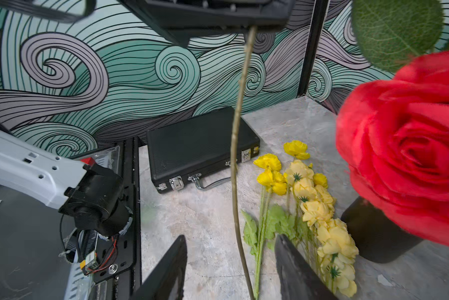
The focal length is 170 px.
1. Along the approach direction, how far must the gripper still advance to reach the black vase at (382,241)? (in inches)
4.9 inches.
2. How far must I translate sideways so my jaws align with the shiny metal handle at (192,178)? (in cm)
Left: 9.2 centimetres.
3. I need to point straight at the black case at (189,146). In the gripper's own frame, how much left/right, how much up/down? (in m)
Left: 0.109 metres, then down: 0.113 metres.
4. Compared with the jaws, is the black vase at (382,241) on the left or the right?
Right.
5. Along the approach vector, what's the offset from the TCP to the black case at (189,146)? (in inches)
13.9 inches.
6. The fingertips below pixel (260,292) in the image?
No.
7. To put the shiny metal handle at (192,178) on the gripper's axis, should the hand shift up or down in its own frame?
Down.
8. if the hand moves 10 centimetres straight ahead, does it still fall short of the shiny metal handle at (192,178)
Yes.
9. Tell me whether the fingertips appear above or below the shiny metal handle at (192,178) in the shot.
Below.
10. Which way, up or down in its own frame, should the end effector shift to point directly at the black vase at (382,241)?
Down.
